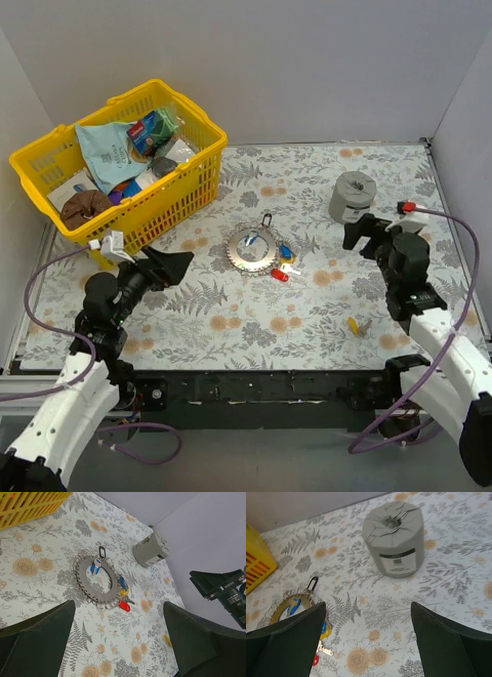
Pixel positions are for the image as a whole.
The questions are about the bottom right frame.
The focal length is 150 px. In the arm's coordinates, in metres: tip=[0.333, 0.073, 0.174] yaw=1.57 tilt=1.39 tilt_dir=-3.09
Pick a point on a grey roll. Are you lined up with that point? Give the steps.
Grey roll: pixel (396, 534)
Spot straight below the gripper: (395, 636)
Offset right in the picture ~ 0.033 m
Offset up in the picture ~ 0.135 m
Picture right, in the arm's axes = (cos(yaw), sin(yaw)) = (cos(1.57), sin(1.57)) = (0.001, 1.000)
Picture up, in the arm's axes = (-sin(yaw), cos(yaw)) = (-1.000, 0.001)
Move = offset right * picture right + offset up * picture up = 0.033 * (0.001, 1.000) + 0.135 * (-1.000, 0.001) = (-0.135, 0.033) m
Target = tip + move = (0.333, 0.073) + (-0.135, 0.033) = (0.198, 0.106) m
Distance to move = sqrt((-0.135)**2 + 0.033**2) = 0.139 m
Lined up (within 0.02 m)? 0.139 >= 0.02, so no
